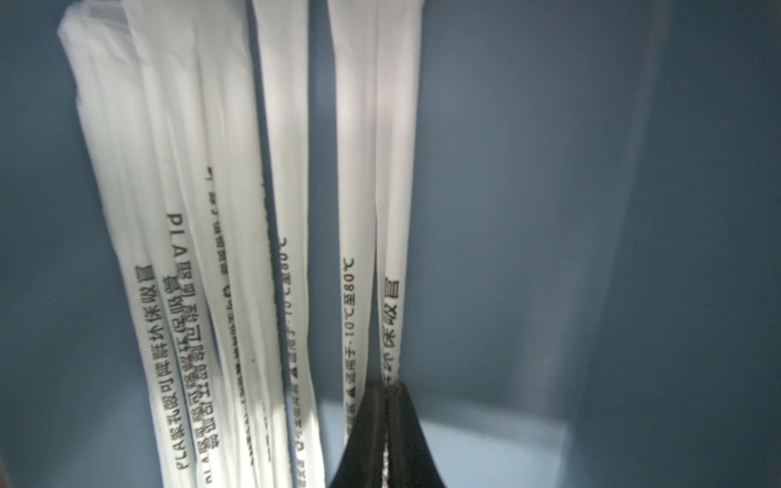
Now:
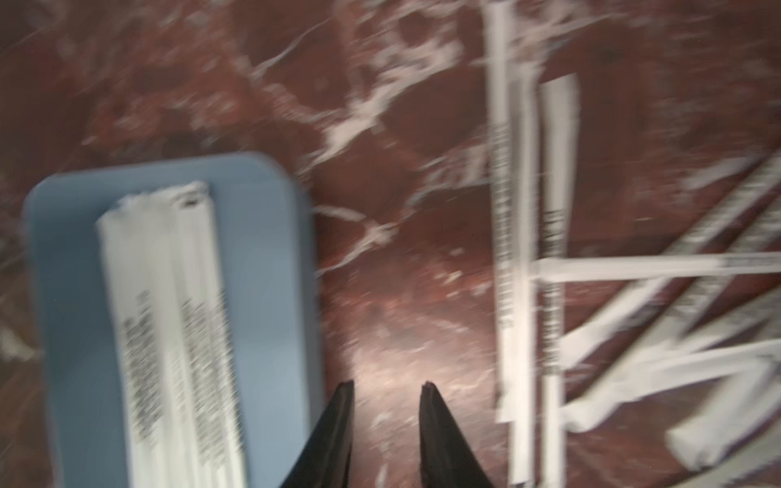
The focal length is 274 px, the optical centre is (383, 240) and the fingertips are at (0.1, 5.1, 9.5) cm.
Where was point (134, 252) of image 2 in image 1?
[147, 116]
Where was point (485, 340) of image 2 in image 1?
out of view
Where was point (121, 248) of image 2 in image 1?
[114, 110]
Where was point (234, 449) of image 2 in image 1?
out of view
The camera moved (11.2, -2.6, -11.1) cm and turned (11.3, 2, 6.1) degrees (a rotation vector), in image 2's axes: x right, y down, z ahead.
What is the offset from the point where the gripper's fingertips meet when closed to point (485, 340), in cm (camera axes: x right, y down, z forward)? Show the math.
Same point in image 1: out of view, so can't triangulate
Depth by eye ≈ 17.2 cm
Right of the camera ≈ 6.4 cm
Down from the camera ≈ 5.9 cm
Offset = (right, down, depth) - fingertips = (6.4, 5.9, 17.2) - (0.1, 5.1, 9.5) = (6.3, 0.8, 7.7) cm
Between the fingers? no
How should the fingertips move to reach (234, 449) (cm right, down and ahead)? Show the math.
Same point in image 1: out of view, so can't triangulate
Depth by eye ≈ 20.5 cm
Right of the camera ≈ -11.2 cm
Down from the camera ≈ 14.6 cm
Offset = (right, down, depth) - fingertips = (-11.2, 14.6, 20.5) - (0.1, 5.1, 9.5) = (-11.3, 9.5, 11.0) cm
Between the fingers? no
